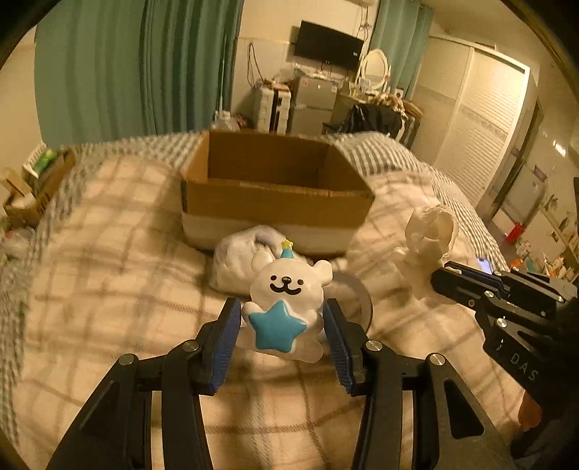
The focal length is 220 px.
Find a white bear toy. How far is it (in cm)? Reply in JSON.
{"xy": [286, 304], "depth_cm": 11.6}
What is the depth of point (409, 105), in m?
1.934
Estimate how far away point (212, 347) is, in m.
0.078
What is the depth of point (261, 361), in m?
0.171
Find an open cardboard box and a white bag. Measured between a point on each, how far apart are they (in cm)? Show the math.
Open cardboard box: pixel (275, 195), depth ≈ 21.6 cm
White bag: pixel (239, 257), depth ≈ 19.4 cm
Offset in the image plane ≈ 6.7 cm
Depth offset = 21.6 − 19.4 = 2.2 cm
Straight-line distance = √(offset in the image plane² + depth offset²) = √(6.7² + 2.2²) = 7.1 cm
